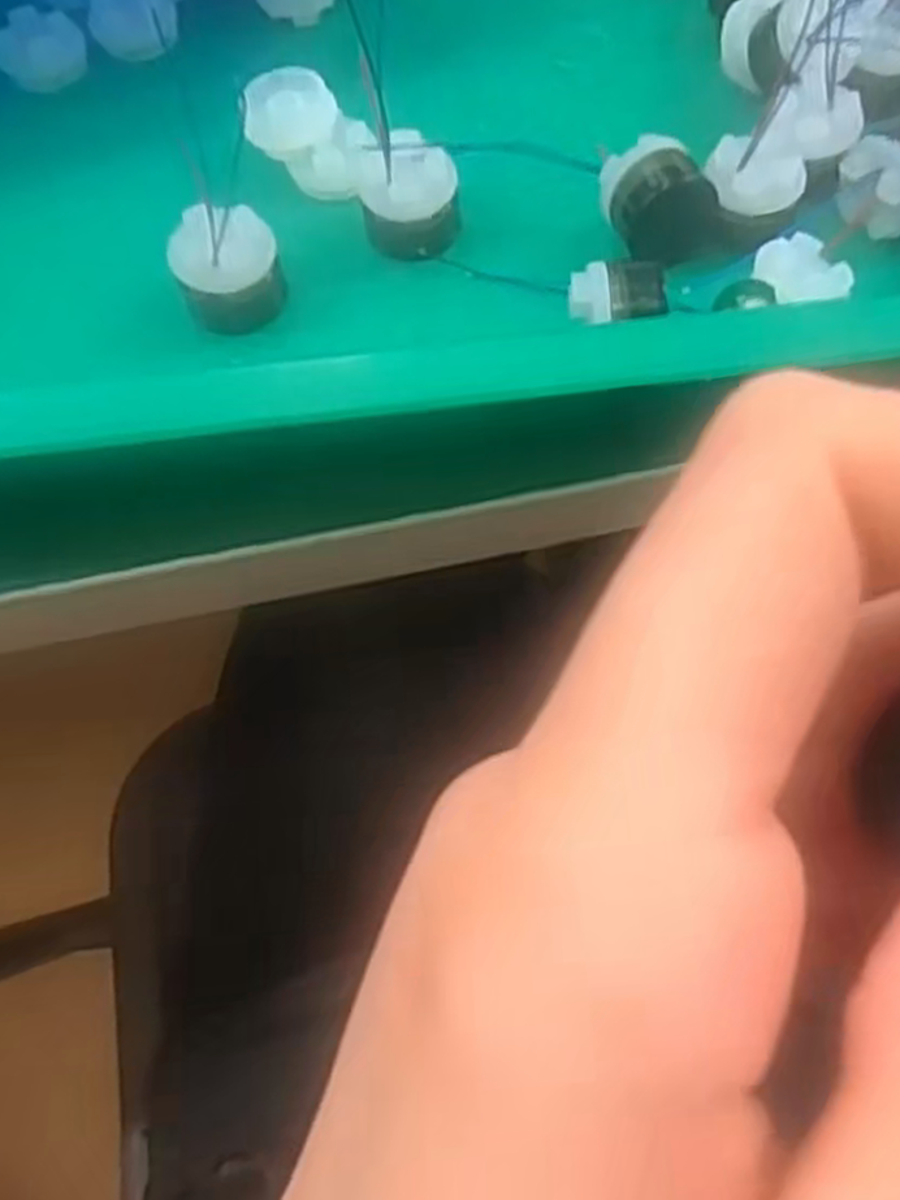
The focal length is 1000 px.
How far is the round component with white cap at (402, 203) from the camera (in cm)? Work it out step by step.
Edges: (409, 130), (409, 261)
Actual span ≈ 2.8 cm
Span in pixels = 261 - 130 = 131 px
Distance = focal length × actual span / span in pixels = 1000 × 2.8 / 131 = 21.4 cm
